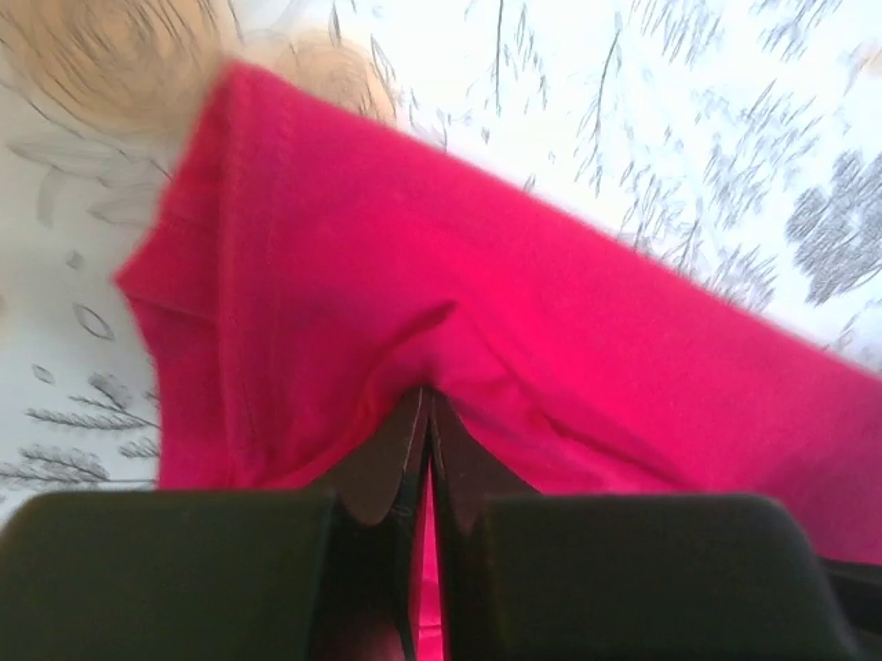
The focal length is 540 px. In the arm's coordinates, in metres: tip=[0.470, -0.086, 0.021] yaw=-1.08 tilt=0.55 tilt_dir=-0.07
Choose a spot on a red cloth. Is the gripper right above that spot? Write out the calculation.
Red cloth: at (328, 267)
Where the gripper would land: (424, 398)
Error right in the picture ≈ -0.024 m
Error up in the picture ≈ 0.040 m
Picture right, in the arm's axes = (cos(yaw), sin(yaw)) = (cos(-1.08), sin(-1.08)) = (0.471, -0.882)
Picture up, in the arm's axes = (-sin(yaw), cos(yaw)) = (0.882, 0.471)
Move = error right · picture right + error up · picture up = -0.024 · (0.471, -0.882) + 0.040 · (0.882, 0.471) = (0.024, 0.040) m
Target = tip + move = (0.470, -0.086) + (0.024, 0.040) = (0.494, -0.046) m
Distance to move = √(0.024² + 0.040²) = 0.047 m
Lined up (within 0.02 m)? 0.047 ≥ 0.02, so no
